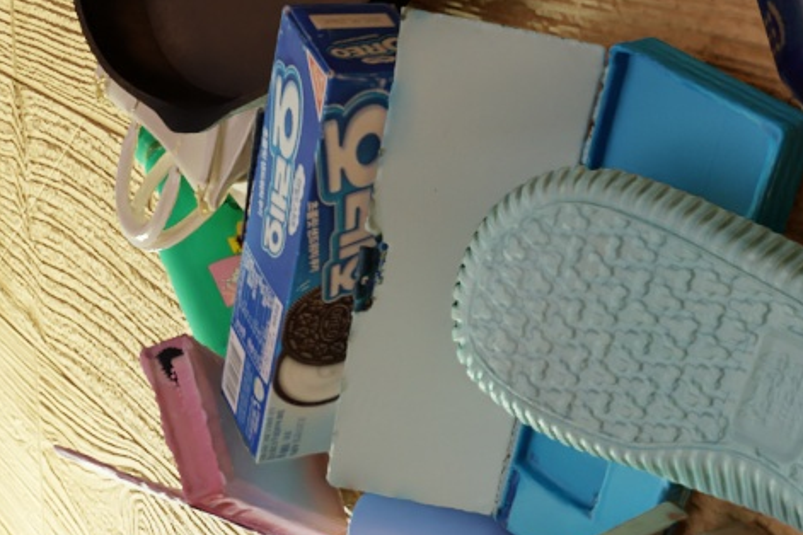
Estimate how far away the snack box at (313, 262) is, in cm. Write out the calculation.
Edge pixels: (345, 6), (278, 460)
Physical size ≈ 21.2 cm
Apparent size = √((345 − 278)² + (460 − 6)²) = 459 px
Focal length ≈ 1560 px
Depth = focal length × physical size / apparent size = 1560 × 21.2 / 459 = 72.1 cm
